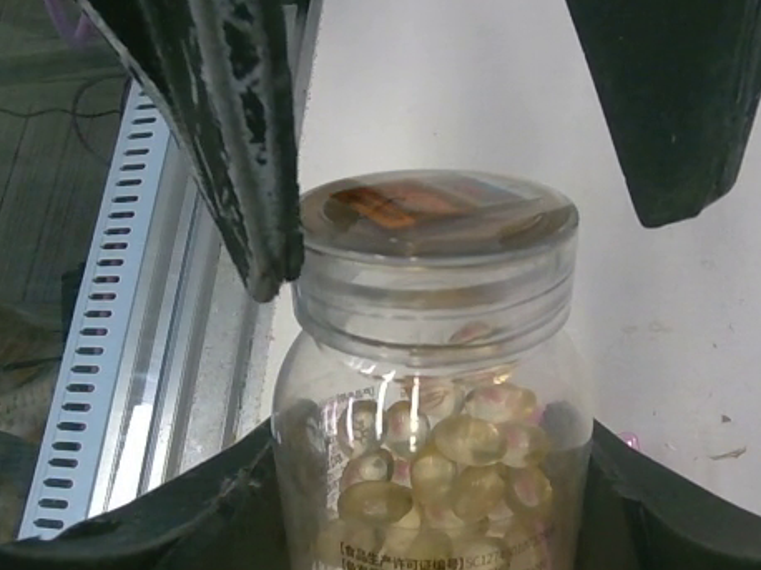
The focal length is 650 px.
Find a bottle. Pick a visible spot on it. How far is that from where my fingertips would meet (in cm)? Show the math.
Where the fingertips would meet: at (435, 410), depth ~ 14.9 cm
Bottle: at (432, 419), depth ~ 8.1 cm
Forward = object depth - fingertip depth = 8.1 - 14.9 = -6.8 cm
Right of the fingertips ~ 0.0 cm
Down from the fingertips ~ -0.7 cm
Distance = sqrt(forward**2 + right**2 + down**2) = sqrt((-6.8)**2 + 0.0**2 + (-0.7)**2) = 6.8 cm
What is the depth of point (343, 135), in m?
0.381
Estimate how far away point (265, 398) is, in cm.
34.3
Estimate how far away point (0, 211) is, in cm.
137.0
